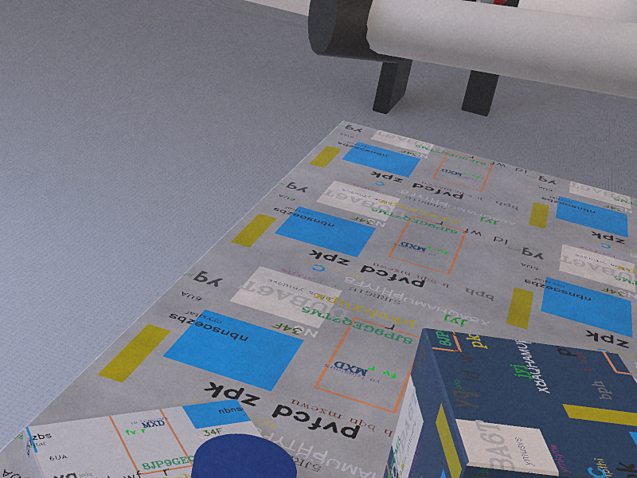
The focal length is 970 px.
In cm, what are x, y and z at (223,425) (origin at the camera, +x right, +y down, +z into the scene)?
(-5.7, 11.1, 58.2)

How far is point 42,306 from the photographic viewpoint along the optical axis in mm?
1882

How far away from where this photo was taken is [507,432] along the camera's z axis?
0.909 ft

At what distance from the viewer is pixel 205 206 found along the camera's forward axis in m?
2.47

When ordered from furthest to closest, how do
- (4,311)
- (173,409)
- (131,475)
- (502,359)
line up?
(4,311), (173,409), (131,475), (502,359)

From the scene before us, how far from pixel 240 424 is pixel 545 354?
29.8 centimetres

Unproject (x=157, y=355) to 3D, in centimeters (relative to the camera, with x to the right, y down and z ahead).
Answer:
(-10.8, 7.8, 65.4)

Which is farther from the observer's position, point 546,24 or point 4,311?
point 4,311

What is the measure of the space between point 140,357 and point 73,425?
10.0 cm

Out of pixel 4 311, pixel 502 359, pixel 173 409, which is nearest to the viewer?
pixel 502 359

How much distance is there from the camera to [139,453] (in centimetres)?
54.3

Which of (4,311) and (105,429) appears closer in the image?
(105,429)

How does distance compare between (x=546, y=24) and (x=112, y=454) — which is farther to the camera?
(x=546, y=24)

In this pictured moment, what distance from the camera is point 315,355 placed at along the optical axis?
2.272ft

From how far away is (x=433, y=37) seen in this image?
0.65 meters

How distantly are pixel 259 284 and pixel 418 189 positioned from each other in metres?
0.32

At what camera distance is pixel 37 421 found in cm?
56.7

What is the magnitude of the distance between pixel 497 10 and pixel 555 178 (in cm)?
57.0

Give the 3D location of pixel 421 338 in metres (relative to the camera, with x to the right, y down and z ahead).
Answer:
(0.034, 0.033, 0.326)

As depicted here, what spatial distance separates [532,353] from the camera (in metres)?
0.32

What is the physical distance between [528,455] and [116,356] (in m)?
0.42

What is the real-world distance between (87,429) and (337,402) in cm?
16.9

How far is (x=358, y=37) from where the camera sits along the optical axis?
0.69 metres
